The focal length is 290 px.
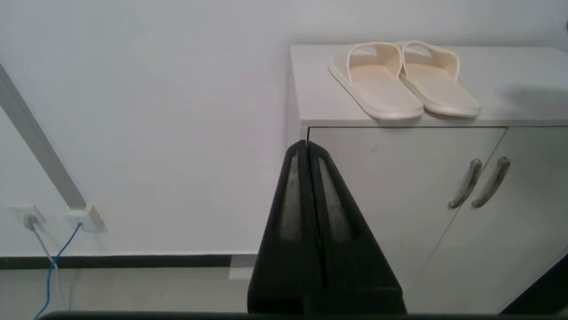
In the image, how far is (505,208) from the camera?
1.222 ft

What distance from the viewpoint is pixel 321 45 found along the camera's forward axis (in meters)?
0.448

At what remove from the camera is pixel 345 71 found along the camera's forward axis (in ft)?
1.048

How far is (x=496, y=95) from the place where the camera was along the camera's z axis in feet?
1.083

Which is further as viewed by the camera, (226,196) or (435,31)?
(226,196)

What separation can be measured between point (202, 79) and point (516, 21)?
52.0 cm

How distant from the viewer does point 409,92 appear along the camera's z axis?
0.963 feet

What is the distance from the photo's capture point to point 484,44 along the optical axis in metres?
0.480

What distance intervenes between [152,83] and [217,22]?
152 mm

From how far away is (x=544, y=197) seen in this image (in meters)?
0.363

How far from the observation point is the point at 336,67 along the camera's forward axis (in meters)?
0.347

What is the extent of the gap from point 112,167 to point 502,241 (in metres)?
0.698

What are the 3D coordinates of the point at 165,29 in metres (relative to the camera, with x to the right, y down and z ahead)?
(-0.176, -0.202, 0.437)

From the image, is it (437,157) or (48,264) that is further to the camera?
(48,264)

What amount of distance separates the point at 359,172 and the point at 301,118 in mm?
96

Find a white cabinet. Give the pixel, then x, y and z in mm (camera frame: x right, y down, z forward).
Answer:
(390, 178), at (121, 16, 324)

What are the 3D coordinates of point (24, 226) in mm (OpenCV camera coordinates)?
(-605, 147, 678)

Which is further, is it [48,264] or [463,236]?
[48,264]
